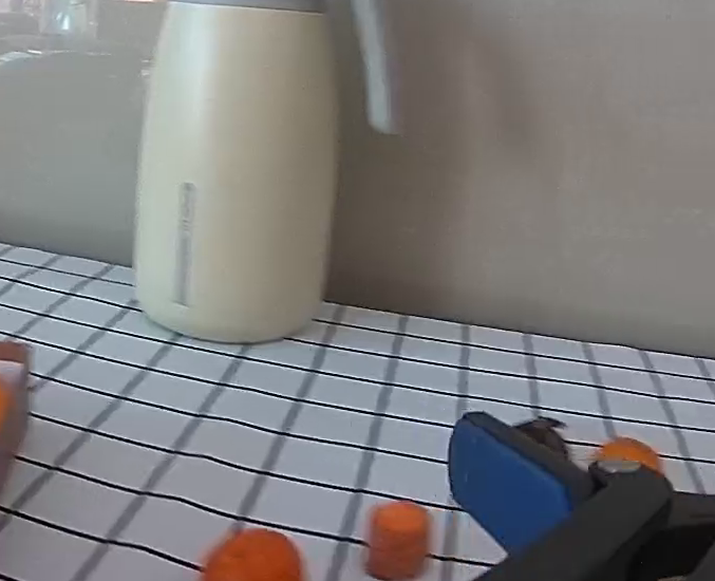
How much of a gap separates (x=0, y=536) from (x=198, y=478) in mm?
103

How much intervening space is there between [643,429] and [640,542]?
422 mm

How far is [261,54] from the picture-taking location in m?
0.465

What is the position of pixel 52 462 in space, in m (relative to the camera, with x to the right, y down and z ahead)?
(-0.147, 0.087, 0.362)

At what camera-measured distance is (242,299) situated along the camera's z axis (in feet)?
1.657

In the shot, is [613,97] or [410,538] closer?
[410,538]

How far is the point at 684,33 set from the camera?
546 mm

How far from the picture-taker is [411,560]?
319 mm

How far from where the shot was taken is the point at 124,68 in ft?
2.022

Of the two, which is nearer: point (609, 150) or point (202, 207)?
point (202, 207)

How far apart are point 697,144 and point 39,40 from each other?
554mm

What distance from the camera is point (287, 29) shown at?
0.466m

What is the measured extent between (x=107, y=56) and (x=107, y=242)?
0.534 ft

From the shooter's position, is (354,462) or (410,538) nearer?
(410,538)

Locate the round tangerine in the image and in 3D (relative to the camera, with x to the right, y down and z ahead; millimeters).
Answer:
(255,579), at (-33, 104, 268)

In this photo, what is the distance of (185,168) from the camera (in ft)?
1.579

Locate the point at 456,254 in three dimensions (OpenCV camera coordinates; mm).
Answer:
(79, -28, 623)

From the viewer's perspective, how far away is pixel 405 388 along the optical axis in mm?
493
